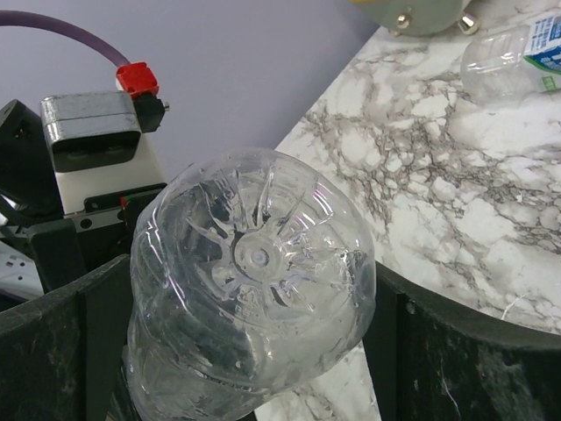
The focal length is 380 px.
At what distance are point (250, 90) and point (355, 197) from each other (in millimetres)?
343

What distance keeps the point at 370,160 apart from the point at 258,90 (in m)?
0.309

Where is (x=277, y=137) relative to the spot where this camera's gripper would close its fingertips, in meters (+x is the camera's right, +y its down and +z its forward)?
(0.007, -0.178, 0.677)

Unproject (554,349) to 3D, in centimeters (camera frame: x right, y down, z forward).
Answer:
(3.5, 1.8, 5.0)

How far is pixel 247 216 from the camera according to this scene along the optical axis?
0.101 meters

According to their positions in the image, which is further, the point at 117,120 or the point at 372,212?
the point at 372,212

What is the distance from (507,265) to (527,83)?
0.673 ft

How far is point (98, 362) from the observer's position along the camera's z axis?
0.348 feet

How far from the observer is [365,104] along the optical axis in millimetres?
656

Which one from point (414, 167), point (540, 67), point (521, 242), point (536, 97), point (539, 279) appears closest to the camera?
point (539, 279)

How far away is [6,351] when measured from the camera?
0.066m

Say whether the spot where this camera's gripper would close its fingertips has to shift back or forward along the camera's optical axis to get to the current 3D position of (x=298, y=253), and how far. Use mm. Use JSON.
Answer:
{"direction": "back", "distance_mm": 47}

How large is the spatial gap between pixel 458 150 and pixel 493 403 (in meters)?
0.466

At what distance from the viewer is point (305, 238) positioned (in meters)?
0.104

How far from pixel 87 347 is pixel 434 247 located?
403 millimetres

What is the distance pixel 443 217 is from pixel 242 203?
0.397 m

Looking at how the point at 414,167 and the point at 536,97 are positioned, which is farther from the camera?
the point at 414,167

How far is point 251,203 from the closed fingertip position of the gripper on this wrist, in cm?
5.2

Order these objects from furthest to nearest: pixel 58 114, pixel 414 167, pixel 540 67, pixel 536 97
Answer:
pixel 414 167 → pixel 536 97 → pixel 540 67 → pixel 58 114

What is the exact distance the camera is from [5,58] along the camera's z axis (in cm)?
59.4

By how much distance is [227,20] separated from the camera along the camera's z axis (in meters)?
0.686

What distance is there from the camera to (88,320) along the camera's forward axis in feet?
0.328

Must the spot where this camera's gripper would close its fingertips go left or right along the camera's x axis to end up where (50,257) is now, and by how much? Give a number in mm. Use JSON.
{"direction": "left", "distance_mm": 99}

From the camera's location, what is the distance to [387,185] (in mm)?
529

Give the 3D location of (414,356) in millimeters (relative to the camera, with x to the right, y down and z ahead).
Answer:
(32, 35, 91)

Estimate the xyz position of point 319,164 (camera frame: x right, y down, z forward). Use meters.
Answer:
(0.066, -0.079, 0.659)

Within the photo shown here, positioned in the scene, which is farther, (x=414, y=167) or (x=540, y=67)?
(x=414, y=167)
